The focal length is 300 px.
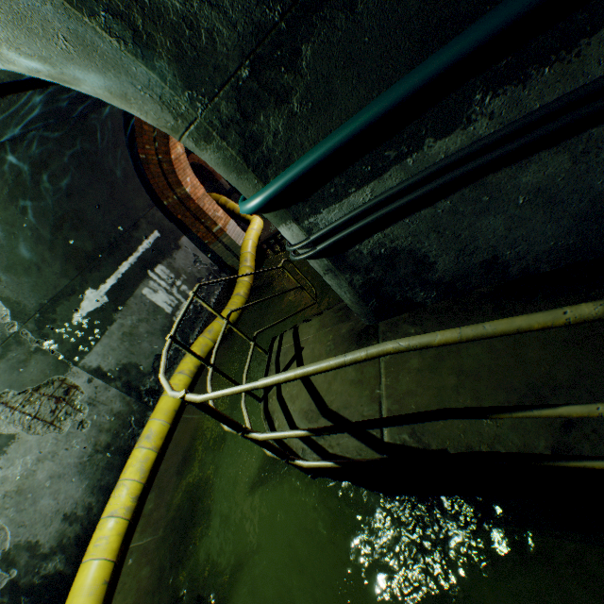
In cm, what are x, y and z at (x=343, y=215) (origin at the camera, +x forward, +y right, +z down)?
(220, 31, -63)

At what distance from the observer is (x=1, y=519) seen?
3.55 meters

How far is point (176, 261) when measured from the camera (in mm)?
7422

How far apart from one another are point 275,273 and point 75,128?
4.61 meters

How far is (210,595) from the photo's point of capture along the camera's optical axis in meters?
3.33

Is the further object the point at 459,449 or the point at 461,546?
the point at 461,546

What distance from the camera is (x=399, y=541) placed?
2561 millimetres

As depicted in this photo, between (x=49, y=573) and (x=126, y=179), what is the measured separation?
22.1 ft

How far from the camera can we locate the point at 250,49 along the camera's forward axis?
156cm

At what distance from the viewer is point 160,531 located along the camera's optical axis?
4188mm

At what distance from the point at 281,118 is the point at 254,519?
4154 millimetres

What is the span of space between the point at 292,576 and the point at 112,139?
7.58m

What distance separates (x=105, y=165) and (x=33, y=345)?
366 cm

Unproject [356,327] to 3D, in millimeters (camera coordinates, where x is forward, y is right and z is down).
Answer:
(3156, 567, 271)

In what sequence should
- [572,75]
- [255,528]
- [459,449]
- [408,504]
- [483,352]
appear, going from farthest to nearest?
[255,528], [408,504], [483,352], [459,449], [572,75]

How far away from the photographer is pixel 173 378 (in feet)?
19.2

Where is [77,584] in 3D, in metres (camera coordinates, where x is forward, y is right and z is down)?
(3.54, -2.63, 3.31)

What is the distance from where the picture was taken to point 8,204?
4293mm

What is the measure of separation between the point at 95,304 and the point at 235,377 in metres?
2.89

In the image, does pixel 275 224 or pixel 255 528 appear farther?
pixel 255 528

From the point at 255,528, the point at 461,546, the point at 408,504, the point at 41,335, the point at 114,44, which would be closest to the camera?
the point at 114,44

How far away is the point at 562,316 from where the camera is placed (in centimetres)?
74

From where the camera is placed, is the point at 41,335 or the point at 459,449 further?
the point at 41,335
